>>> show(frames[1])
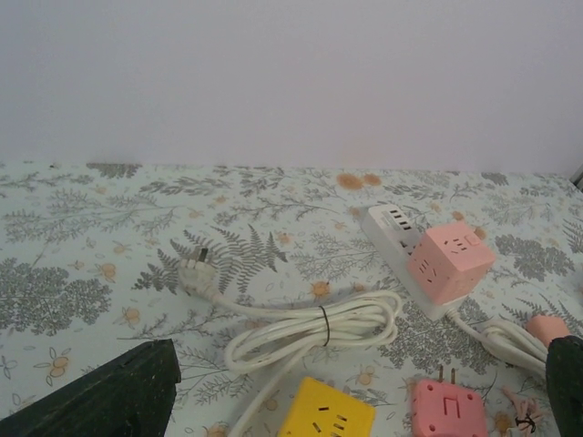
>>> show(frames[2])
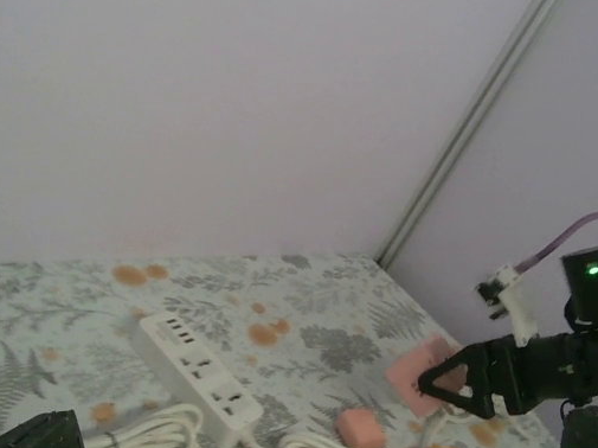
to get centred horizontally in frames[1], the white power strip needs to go left.
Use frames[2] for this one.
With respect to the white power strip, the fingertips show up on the right side of the frame.
